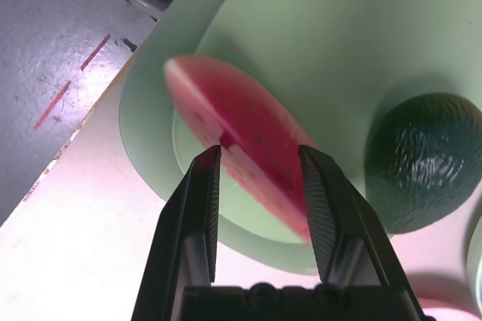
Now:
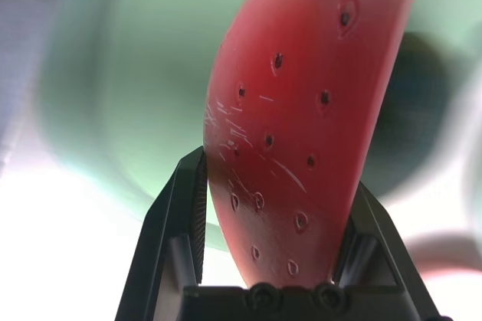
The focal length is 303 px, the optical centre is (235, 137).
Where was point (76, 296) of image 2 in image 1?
[101, 279]
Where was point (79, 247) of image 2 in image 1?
[117, 233]
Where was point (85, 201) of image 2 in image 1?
[135, 191]
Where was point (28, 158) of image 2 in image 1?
[95, 142]
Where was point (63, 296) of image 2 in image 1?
[89, 277]
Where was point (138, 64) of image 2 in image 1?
hidden
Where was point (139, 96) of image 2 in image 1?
hidden
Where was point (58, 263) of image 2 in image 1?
[94, 245]
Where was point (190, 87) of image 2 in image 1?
hidden
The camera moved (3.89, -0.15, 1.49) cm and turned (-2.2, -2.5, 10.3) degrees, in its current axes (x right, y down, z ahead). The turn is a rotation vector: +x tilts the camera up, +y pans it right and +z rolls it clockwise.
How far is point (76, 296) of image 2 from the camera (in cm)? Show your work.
In image 1: (101, 279)
Lens distortion: small
Corrected for the turn = (101, 279) rotated by (2.2, 2.5, -10.3) degrees = (144, 283)
Disparity in x = 144 − 76 = 68 px
Pixels from centre = 144 − 235 = -91 px
Depth = (focal length × move right − pixels from centre × move ahead) / disparity = (303 × 3.89 − (-91) × 1.49) / 68 = (1178.67 − (-135.59)) / 68 = 1314.26 / 68 = 19.3 cm
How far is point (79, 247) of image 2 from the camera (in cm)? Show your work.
In image 1: (117, 233)
Lens distortion: small
Corrected for the turn = (117, 233) rotated by (2.2, 2.5, -10.3) degrees = (151, 237)
Disparity in x = 151 − 79 = 72 px
Pixels from centre = 151 − 235 = -84 px
Depth = (focal length × move right − pixels from centre × move ahead) / disparity = (303 × 3.89 − (-84) × 1.49) / 72 = (1178.67 − (-125.16)) / 72 = 1303.83 / 72 = 18.1 cm
